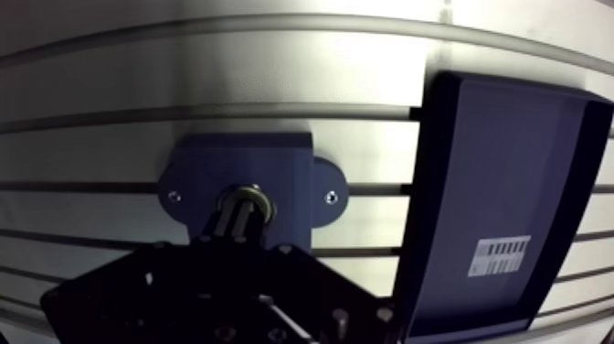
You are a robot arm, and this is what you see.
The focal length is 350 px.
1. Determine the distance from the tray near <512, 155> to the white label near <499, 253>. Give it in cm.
8.2
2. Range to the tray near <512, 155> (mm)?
199
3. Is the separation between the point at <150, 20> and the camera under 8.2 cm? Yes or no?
No
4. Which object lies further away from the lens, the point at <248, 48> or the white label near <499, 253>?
white label near <499, 253>
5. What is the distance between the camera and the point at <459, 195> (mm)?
212
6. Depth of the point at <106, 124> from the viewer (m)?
0.196
